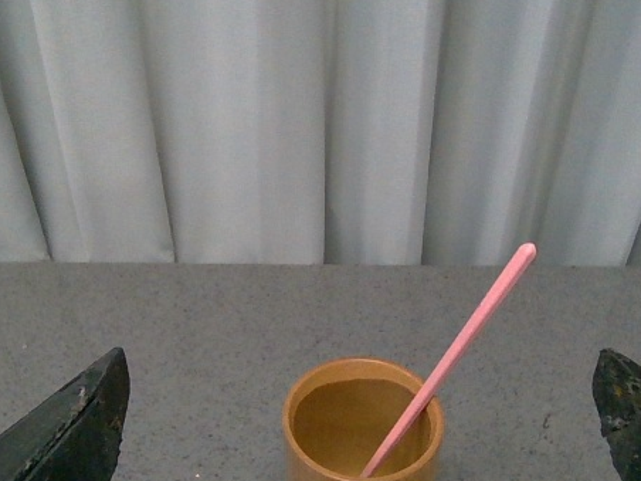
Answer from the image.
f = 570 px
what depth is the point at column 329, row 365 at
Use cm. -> 31.5 centimeters.
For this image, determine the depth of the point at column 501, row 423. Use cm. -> 44.9 centimeters.
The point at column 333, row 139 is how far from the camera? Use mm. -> 604 millimeters.
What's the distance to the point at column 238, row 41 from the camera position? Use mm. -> 515 millimeters.
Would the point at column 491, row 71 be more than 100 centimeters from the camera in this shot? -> No.
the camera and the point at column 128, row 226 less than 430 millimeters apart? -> No.
